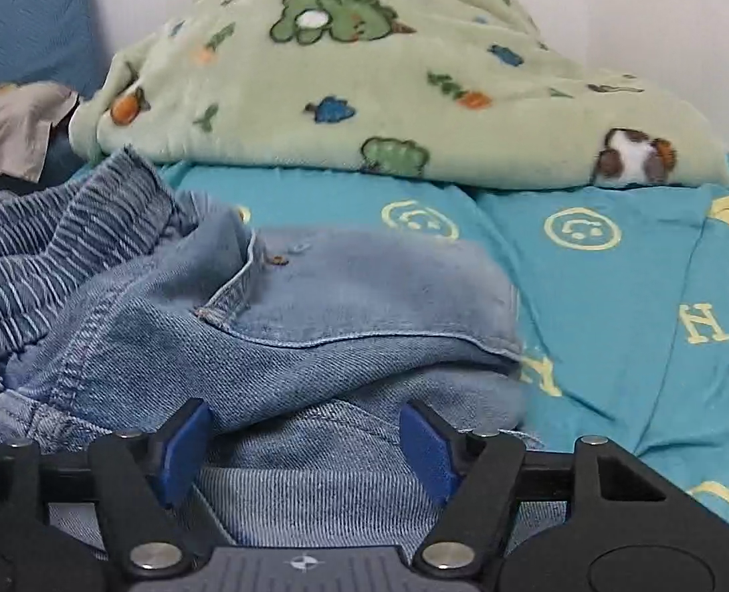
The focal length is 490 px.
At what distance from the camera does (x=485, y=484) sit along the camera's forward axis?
77mm

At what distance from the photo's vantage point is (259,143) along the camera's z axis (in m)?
0.552

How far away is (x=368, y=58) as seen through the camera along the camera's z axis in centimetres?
57.5

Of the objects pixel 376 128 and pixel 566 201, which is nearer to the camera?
pixel 566 201

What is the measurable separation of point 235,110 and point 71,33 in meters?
0.782

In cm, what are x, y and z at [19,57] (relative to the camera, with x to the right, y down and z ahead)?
(-84.7, -60.8, 92.5)

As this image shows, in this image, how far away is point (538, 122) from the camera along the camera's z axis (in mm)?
500

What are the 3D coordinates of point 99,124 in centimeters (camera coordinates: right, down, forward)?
(-35.8, -23.7, 58.7)

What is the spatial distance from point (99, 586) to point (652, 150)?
56.8 cm

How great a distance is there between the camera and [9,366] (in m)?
0.141

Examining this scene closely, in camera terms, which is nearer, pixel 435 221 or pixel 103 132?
pixel 435 221

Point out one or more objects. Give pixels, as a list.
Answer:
- jeans (305,310)

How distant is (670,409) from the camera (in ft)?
0.799

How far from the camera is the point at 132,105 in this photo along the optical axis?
1.944ft

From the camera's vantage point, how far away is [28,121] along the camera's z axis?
28.19 inches

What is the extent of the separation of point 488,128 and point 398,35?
0.679 ft

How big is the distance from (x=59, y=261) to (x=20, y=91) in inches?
34.71

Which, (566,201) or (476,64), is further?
(476,64)
